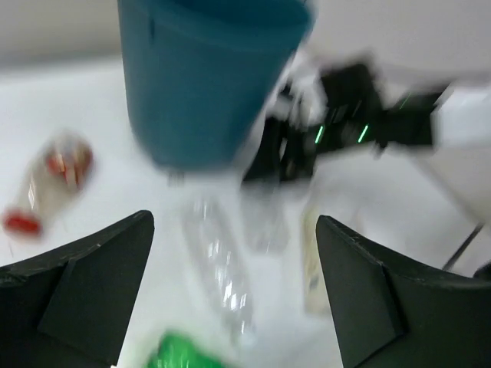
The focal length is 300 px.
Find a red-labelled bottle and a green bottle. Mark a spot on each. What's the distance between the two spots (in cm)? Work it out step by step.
Red-labelled bottle: at (54, 176), depth: about 40.8 cm
Green bottle: at (181, 353), depth: about 32.2 cm
Difference across the image: about 27.2 cm
Depth difference = 40.8 - 32.2 = 8.6 cm
Distance = sqrt(difference across the image^2 + depth difference^2) = sqrt(27.2^2 + 8.6^2) = 28.5 cm
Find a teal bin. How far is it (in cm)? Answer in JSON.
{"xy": [206, 77], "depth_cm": 32.8}
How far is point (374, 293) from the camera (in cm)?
8.1
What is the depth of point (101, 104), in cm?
54.9
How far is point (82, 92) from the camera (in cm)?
55.2
